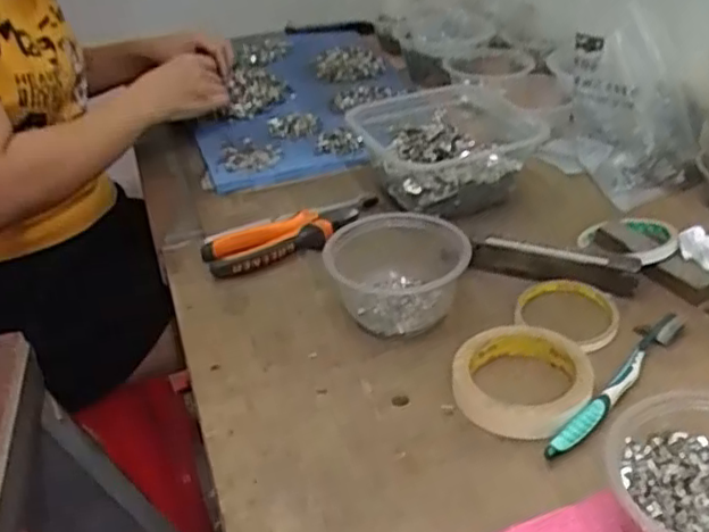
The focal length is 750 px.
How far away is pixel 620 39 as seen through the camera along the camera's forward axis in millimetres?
758

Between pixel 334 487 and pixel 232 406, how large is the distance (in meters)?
0.104

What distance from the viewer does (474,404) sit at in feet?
1.686

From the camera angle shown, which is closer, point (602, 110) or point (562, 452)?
point (562, 452)

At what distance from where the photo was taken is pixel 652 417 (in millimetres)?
425

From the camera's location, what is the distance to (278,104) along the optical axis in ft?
3.372

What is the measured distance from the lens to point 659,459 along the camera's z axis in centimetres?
40.8

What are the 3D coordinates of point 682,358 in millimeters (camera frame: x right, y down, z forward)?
(247, 70, 549)

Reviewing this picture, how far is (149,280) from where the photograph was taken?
1.060 m

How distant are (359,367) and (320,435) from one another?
77 millimetres

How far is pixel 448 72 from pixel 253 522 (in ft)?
2.185

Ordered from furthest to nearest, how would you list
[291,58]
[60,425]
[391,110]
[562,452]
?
1. [291,58]
2. [391,110]
3. [60,425]
4. [562,452]

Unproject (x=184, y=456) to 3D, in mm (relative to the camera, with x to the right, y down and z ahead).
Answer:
(-274, 307, 1223)

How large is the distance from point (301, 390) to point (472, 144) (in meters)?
0.354

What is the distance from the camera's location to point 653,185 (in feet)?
2.456

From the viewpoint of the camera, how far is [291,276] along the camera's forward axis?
67.2 centimetres

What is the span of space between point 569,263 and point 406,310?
0.147 meters

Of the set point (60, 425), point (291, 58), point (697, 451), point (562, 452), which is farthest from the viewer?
point (291, 58)

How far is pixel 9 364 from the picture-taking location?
0.677 metres

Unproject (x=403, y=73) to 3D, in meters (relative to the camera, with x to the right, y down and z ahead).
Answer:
(0.073, -0.285, 1.101)

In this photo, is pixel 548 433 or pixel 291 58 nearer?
pixel 548 433

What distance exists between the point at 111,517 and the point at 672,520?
59.5 cm
